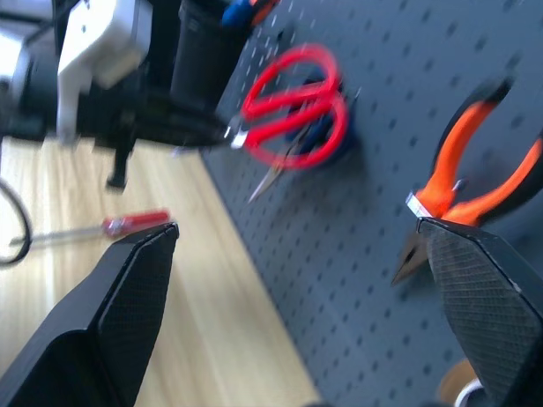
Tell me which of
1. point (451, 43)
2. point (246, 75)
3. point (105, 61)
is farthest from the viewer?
point (246, 75)

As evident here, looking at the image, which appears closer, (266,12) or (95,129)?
(95,129)

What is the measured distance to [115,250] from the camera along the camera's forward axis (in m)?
0.080

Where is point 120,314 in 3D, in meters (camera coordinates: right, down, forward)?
(-0.030, 0.022, 0.067)

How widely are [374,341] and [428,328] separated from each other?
0.059 meters

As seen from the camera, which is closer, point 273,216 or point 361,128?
point 361,128

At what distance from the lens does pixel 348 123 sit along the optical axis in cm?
29.7

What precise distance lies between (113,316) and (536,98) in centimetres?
22.2

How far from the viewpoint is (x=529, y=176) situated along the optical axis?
0.542ft

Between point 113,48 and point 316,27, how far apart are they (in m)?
0.213

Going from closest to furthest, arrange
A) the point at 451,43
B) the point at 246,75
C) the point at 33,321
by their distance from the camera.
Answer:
the point at 451,43 < the point at 33,321 < the point at 246,75

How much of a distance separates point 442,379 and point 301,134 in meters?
0.215

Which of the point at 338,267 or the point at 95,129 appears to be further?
the point at 338,267

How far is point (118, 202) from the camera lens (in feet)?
1.573

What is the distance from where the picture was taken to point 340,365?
0.336 meters

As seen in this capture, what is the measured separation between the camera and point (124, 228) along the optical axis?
0.433m

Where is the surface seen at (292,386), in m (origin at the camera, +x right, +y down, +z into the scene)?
(0.022, 0.194, 0.368)

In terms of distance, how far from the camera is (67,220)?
1.405 ft

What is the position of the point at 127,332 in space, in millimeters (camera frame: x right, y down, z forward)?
(-29, 26, 70)

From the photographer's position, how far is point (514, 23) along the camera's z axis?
190 millimetres

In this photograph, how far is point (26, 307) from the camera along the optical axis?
1.114 feet

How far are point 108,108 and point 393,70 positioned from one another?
7.91 inches

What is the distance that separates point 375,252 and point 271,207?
163 mm
